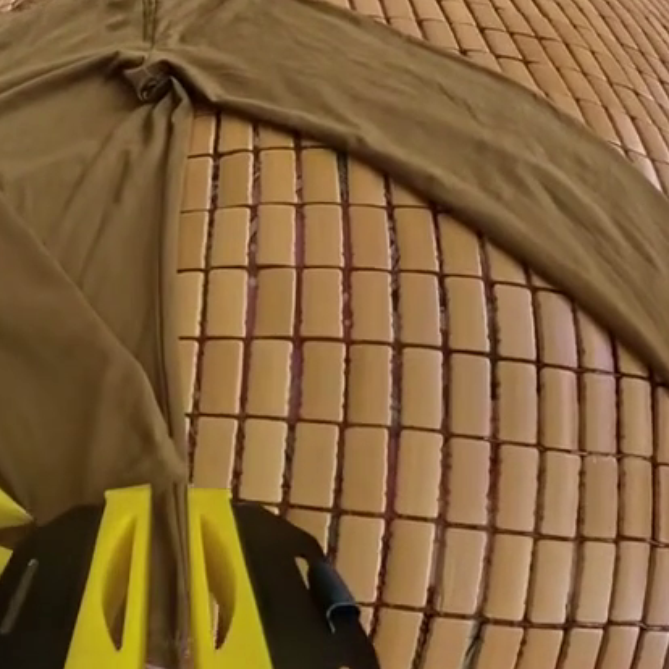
how far away is the woven bamboo mat at pixel <362, 459> from the camera in this shot
Use cm. Round it. Number only.
Answer:
22
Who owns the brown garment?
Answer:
Can't tell from the photo.
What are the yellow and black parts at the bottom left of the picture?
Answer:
They appear to be the fingers of a gripper.
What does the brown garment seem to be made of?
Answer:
It seems to be made of a soft, smooth fabric.
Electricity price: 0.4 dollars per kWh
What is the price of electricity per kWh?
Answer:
0.4 dollars per kWh
